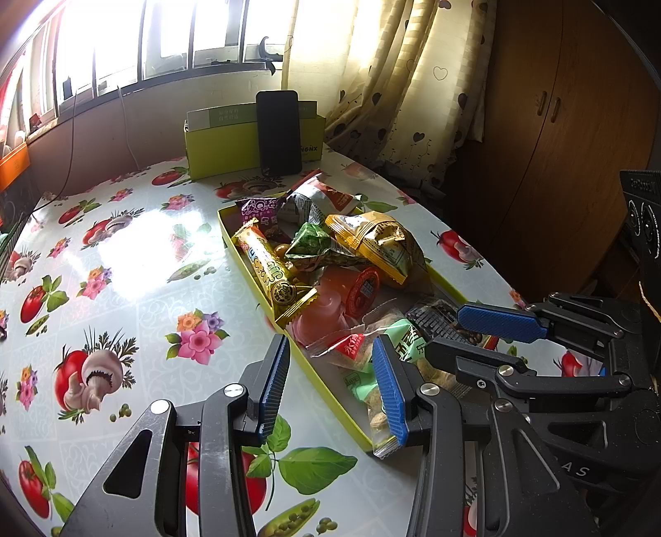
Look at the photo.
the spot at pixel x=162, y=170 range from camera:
42.8 centimeters.
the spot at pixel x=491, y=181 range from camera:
76.1 centimeters.
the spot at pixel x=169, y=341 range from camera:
18.5 centimeters.
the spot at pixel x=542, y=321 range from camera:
10.4 centimeters.
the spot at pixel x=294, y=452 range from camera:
14.4 centimeters.
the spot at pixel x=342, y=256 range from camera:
20.5 centimeters.
